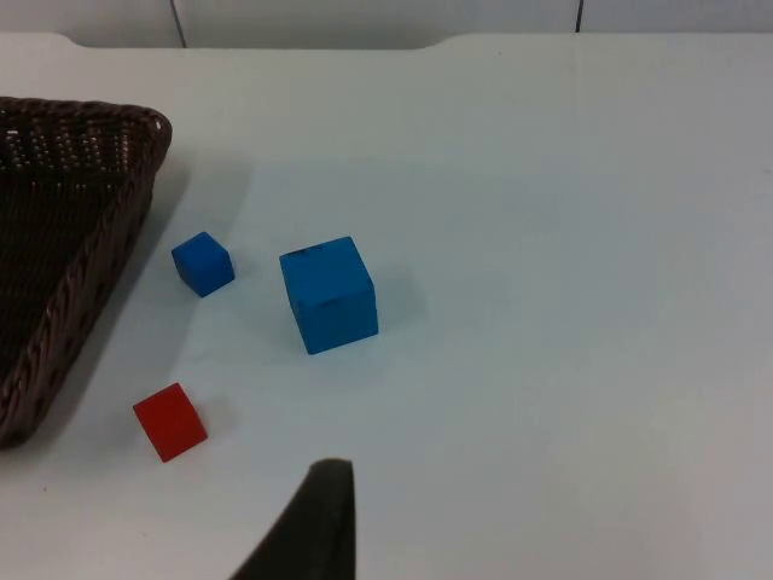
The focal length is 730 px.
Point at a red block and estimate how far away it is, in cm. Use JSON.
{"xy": [170, 421], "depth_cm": 43.1}
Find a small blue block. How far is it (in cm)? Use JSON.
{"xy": [202, 265], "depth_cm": 50.9}
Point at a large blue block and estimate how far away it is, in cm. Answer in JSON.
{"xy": [329, 294], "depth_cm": 45.4}
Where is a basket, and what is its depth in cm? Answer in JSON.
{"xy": [73, 218], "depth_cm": 57.0}
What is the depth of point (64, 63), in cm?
73.8
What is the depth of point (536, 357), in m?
0.476
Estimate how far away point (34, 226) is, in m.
0.566
